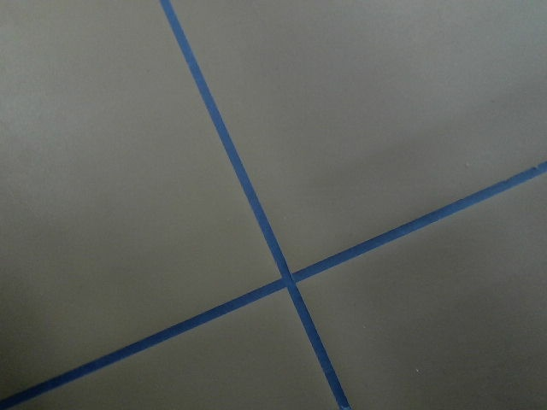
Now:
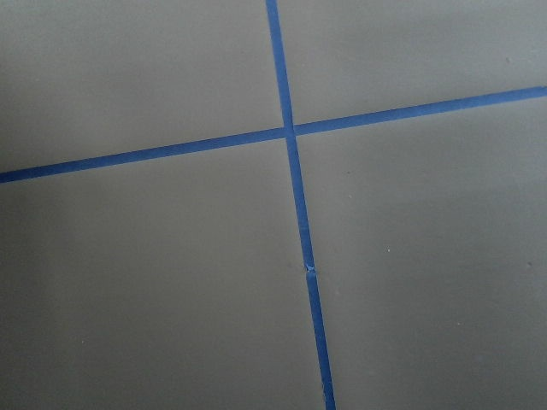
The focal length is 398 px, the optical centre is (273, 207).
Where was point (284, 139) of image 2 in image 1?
[285, 289]
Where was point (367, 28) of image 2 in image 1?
[332, 171]
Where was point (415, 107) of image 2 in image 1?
[397, 228]
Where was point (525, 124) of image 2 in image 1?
[502, 217]
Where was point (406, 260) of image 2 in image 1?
[436, 376]
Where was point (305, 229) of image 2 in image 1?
[329, 371]
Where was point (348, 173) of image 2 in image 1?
[354, 306]
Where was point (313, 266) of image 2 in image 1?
[348, 407]
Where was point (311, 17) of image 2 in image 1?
[281, 174]
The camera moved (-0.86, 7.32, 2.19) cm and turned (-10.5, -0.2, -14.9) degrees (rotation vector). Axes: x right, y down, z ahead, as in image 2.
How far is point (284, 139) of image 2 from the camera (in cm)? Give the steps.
Same point in image 1: (285, 289)
Lens distortion: small
With the camera's turn undone = (285, 289) rotated by (10.5, 0.2, 14.9) degrees = (274, 216)
Parallax in y = 216 - 139 = 77 px
Pixels from centre = 216 - 207 = 9 px
Depth = (focal length * move down - pixels from centre * move ahead) / parallax = (398 * 7.32 - 9 * 2.19) / 77 = (2913.36 - 19.71) / 77 = 2893.65 / 77 = 37.6 cm
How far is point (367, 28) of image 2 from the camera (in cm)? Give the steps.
Same point in image 1: (332, 171)
Lens distortion: small
With the camera's turn undone = (332, 171) rotated by (10.5, 0.2, 14.9) degrees = (352, 114)
Parallax in y = 114 - 28 = 86 px
Pixels from centre = 114 - 207 = -93 px
Depth = (focal length * move down - pixels from centre * move ahead) / parallax = (398 * 7.32 - (-93) * 2.19) / 86 = (2913.36 - (-203.67)) / 86 = 3117.03 / 86 = 36.2 cm
